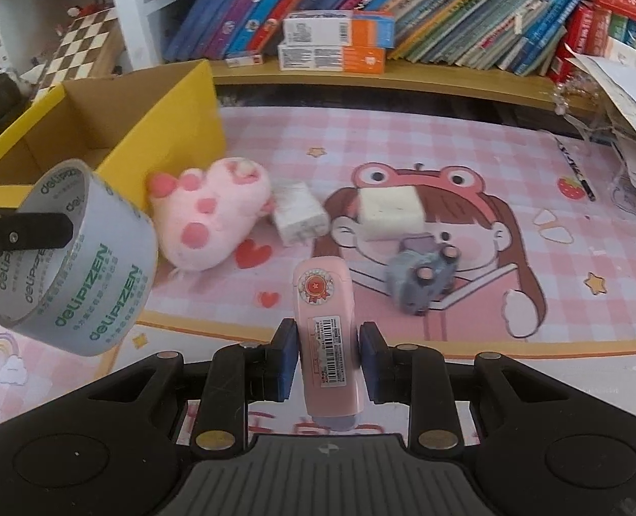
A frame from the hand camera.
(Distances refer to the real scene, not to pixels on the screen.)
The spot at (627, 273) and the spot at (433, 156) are 258 millimeters apart.
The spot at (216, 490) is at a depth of 46 millimeters.
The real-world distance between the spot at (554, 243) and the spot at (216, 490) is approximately 371 millimeters.
